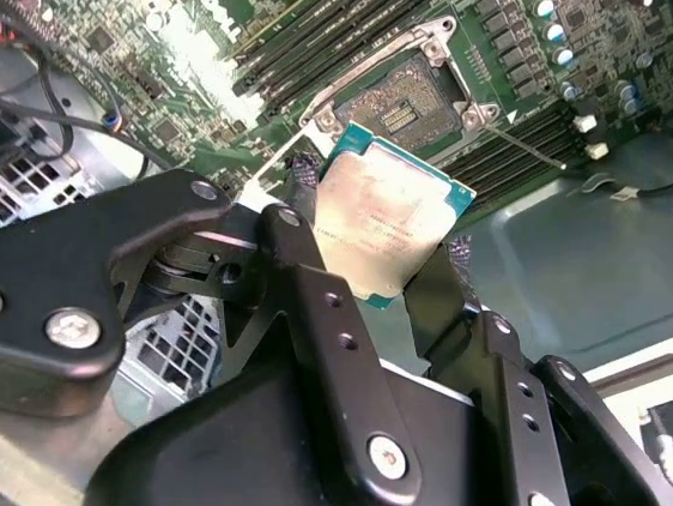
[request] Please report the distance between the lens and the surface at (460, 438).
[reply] 82 mm
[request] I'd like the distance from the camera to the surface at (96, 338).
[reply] 61 mm
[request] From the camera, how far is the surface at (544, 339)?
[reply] 223 mm
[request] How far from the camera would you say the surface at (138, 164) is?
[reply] 319 mm
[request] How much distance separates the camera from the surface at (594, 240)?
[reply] 253 mm
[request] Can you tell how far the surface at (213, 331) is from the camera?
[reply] 374 mm
